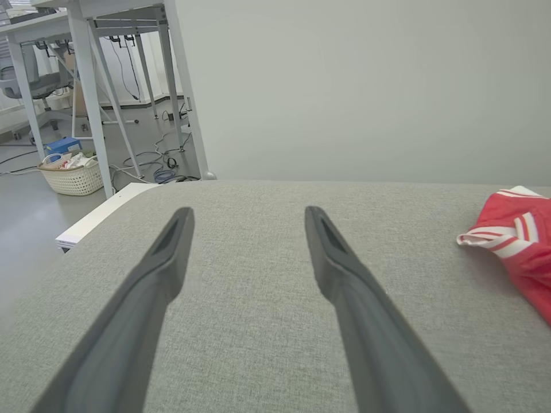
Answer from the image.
How far is the wicker basket @ (x=72, y=172) from where the picture was taken? Use millimetres. -> 1153 millimetres.
What's the range from the camera to pixel (x=20, y=141)? Use millimetres. -> 2246 millimetres.
If I'm looking through this camera, how far away is pixel (x=282, y=397)? Use millimetres. -> 192 millimetres.
Is pixel (x=300, y=258) less than 650 millimetres from the camera? (yes/no) -> Yes.
What's the depth to pixel (x=35, y=389)? Use millimetres. -> 194 millimetres.
Could you check which is nearer to the camera, pixel (x=175, y=259) or pixel (x=198, y=363)? -> Pixel (x=175, y=259).
What's the length of the vector from the wicker basket @ (x=72, y=172) to pixel (x=175, y=259)? Use millimetres. -> 1408 millimetres.
distance pixel (x=35, y=389) and pixel (x=20, y=141)
Use millimetres. -> 3087 millimetres.
